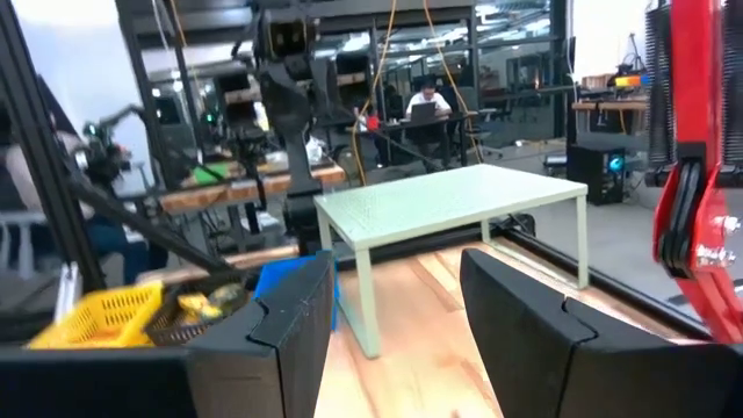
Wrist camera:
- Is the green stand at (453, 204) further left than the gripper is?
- No
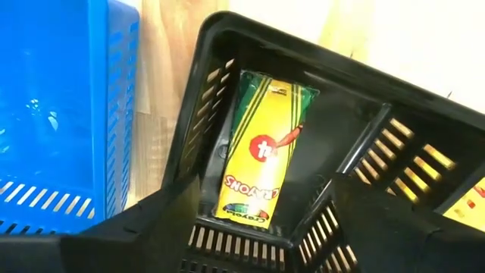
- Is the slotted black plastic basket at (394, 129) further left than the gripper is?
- No
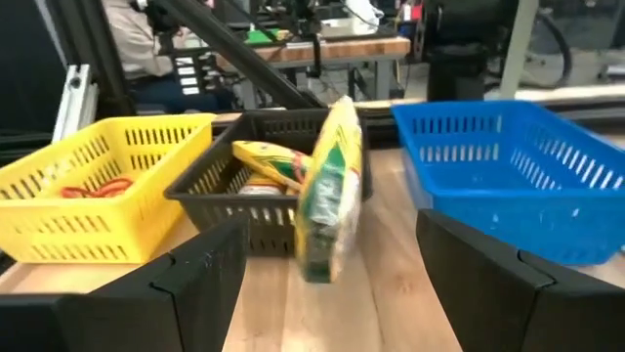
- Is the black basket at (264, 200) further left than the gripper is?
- Yes
